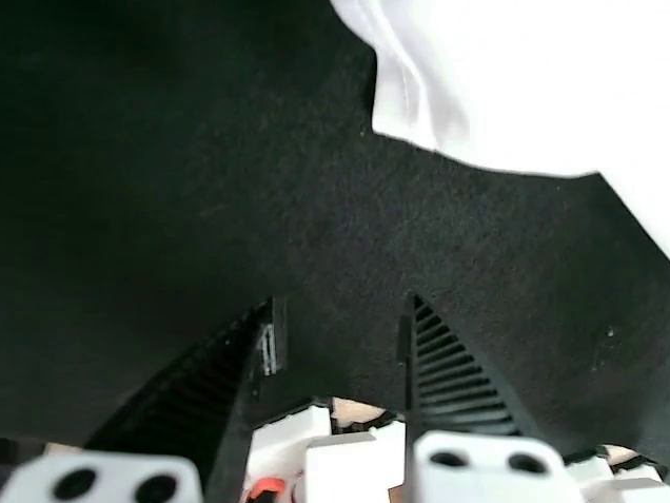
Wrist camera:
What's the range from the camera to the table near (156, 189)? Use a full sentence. The z-distance from the camera to the table near (156, 189) is 6.4 in.
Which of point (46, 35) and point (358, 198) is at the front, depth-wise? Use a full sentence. Comparing point (46, 35) and point (358, 198), the smaller distance from the camera belongs to point (46, 35).
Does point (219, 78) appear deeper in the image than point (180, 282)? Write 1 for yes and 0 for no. 0
